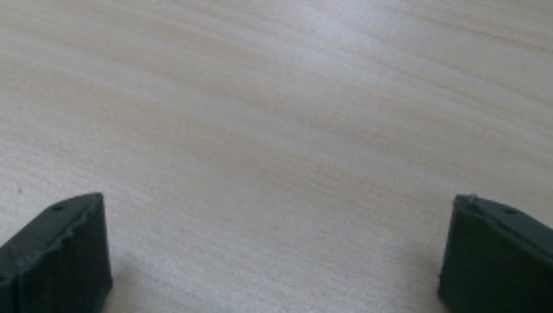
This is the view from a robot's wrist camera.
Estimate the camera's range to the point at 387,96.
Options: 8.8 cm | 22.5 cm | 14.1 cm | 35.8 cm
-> 14.1 cm
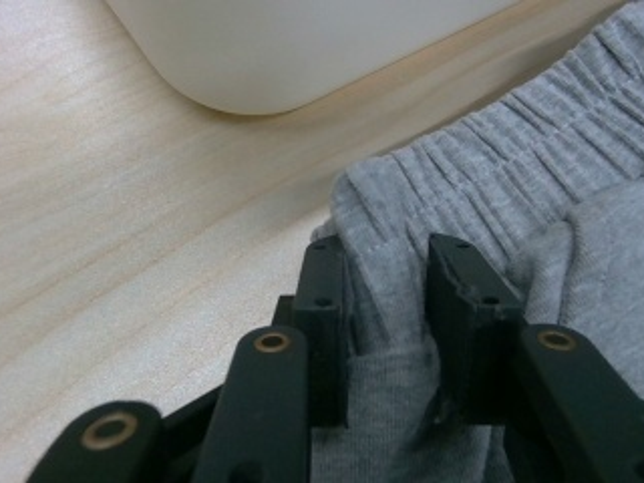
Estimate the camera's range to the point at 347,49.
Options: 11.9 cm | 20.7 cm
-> 11.9 cm
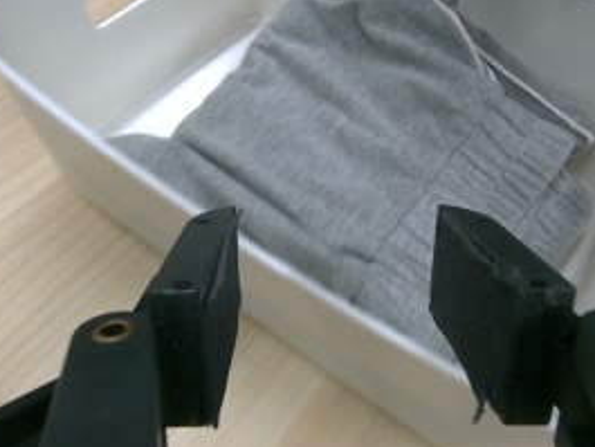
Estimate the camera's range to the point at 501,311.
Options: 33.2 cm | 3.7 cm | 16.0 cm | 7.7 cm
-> 7.7 cm
